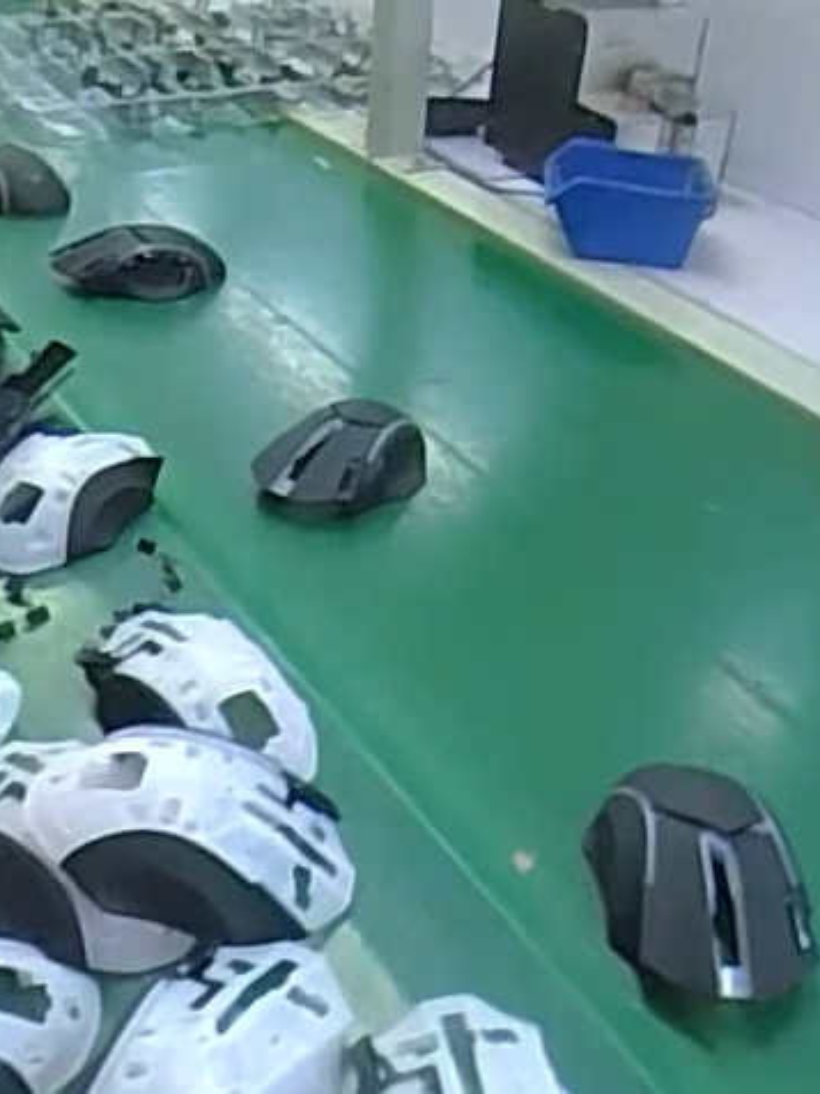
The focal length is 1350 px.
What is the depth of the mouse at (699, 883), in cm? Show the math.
Endpoints: (699, 767), (699, 999)
True span ~ 8.6 cm
Apparent span = 999 - 767 = 232 px
Distance from the camera = focal length * true span / apparent span = 1350 * 8.6 / 232 = 50.0 cm
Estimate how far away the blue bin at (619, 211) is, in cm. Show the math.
Endpoints: (545, 194), (717, 194)
True span ~ 13.2 cm
Apparent span = 717 - 545 = 172 px
Distance from the camera = focal length * true span / apparent span = 1350 * 13.2 / 172 = 103.6 cm
